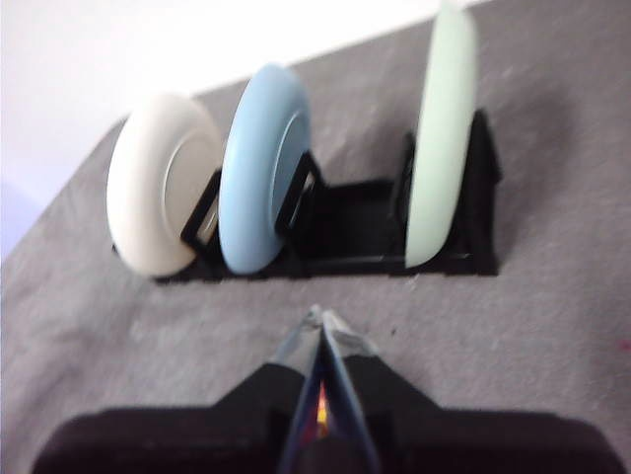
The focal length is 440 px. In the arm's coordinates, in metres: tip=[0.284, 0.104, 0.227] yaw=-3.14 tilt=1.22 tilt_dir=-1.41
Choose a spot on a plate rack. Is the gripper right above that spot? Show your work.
Plate rack: pixel (344, 243)
Going straight down, the gripper lands: below the picture
Error right in the picture ≈ -0.062 m
Error up in the picture ≈ 0.247 m
Picture right, in the arm's axes = (cos(yaw), sin(yaw)) = (cos(-3.14), sin(-3.14)) = (-1.000, -0.002)
Picture up, in the arm's axes = (-sin(yaw), cos(yaw)) = (0.002, -1.000)
Move = error right × picture right + error up × picture up = -0.062 × (-1.000, -0.002) + 0.247 × (0.002, -1.000) = (0.062, -0.247) m
Target = tip + move = (0.284, 0.104) + (0.062, -0.247) = (0.346, -0.143) m
Distance to move = √(0.062² + (-0.247)²) = 0.255 m
Lined up (within 0.02 m)? 0.255 ≥ 0.02, so no
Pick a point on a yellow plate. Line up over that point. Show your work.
Yellow plate: pixel (157, 197)
Going straight down, the gripper lands: below the picture
Error right in the picture ≈ -0.205 m
Error up in the picture ≈ 0.252 m
Picture right, in the arm's axes = (cos(yaw), sin(yaw)) = (cos(-3.14), sin(-3.14)) = (-1.000, -0.002)
Picture up, in the arm's axes = (-sin(yaw), cos(yaw)) = (0.002, -1.000)
Move = error right × picture right + error up × picture up = -0.205 × (-1.000, -0.002) + 0.252 × (0.002, -1.000) = (0.206, -0.252) m
Target = tip + move = (0.284, 0.104) + (0.206, -0.252) = (0.490, -0.148) m
Distance to move = √(0.206² + (-0.252)²) = 0.325 m
Lined up before the move (within 0.02 m)? 0.325 ≥ 0.02, so no
